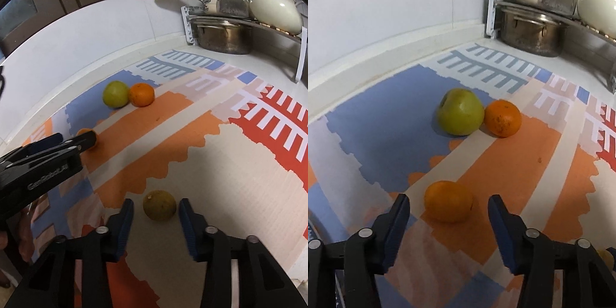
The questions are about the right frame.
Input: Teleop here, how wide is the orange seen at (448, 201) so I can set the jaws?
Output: 36 mm
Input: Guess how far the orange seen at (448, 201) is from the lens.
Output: 121 mm
